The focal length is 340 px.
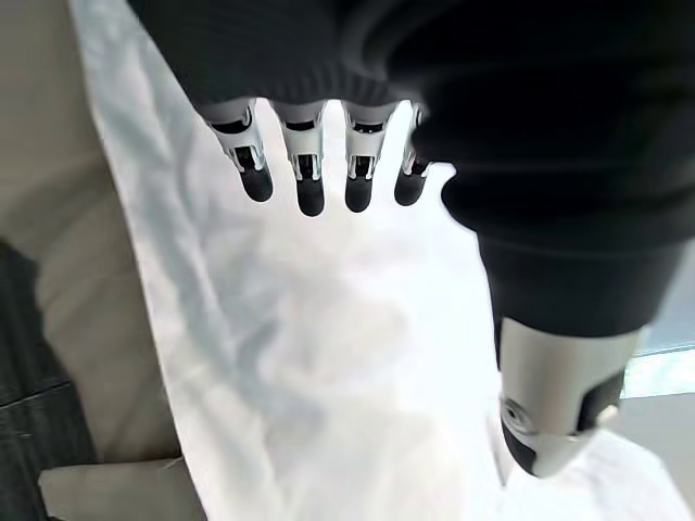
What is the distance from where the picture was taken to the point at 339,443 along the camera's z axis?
0.226 m

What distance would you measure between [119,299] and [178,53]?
0.249m

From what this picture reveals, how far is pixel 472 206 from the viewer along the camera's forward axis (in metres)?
0.063

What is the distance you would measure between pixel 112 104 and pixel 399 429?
0.938 feet

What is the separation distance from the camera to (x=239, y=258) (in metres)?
0.224

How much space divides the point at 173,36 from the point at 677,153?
0.273ft

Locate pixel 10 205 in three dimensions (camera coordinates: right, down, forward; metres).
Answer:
(-0.259, -0.056, 0.253)

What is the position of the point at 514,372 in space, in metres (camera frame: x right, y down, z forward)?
(0.036, 0.021, 0.078)

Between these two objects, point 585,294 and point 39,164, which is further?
point 39,164

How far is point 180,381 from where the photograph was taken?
0.714 ft

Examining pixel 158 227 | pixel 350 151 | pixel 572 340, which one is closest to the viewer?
pixel 572 340

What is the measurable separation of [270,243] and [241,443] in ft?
0.428

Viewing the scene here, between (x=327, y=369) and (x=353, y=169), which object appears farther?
(x=327, y=369)

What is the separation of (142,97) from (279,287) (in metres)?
0.151

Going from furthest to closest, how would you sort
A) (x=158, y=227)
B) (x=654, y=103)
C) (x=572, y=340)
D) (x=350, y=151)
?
(x=158, y=227) > (x=350, y=151) > (x=572, y=340) > (x=654, y=103)

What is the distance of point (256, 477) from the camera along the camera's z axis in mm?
219

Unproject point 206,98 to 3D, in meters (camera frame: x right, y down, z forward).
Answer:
(-0.035, -0.043, 0.081)

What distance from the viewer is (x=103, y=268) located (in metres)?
0.259

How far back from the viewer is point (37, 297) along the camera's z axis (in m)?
0.268

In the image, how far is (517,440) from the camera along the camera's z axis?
86 mm

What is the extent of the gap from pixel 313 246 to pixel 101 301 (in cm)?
17.3

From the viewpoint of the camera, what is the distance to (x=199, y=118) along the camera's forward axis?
0.213m

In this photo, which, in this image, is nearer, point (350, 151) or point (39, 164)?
point (350, 151)
